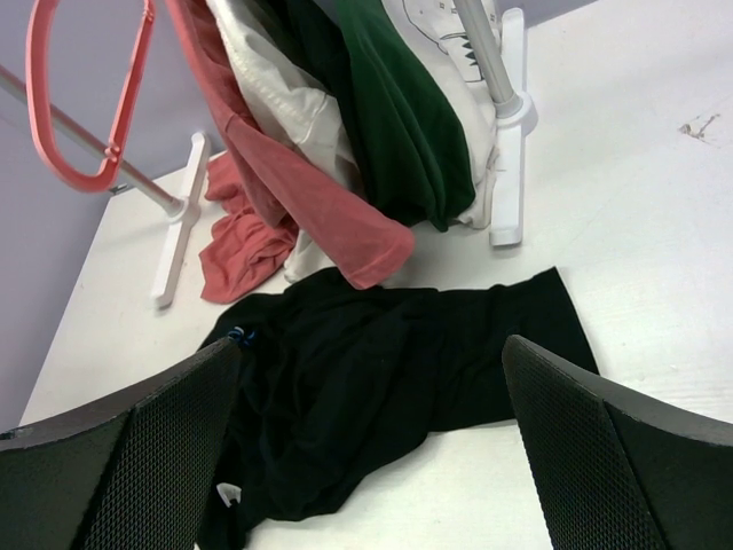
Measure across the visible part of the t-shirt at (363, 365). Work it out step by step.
Physical size ≈ 22.0 cm
Edge pixels: (326, 270), (399, 458)
Size in the image = √((399 - 326)² + (458 - 270)²) = 202 px
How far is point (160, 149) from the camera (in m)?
0.901
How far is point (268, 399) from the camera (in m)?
0.431
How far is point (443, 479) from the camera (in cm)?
39.8
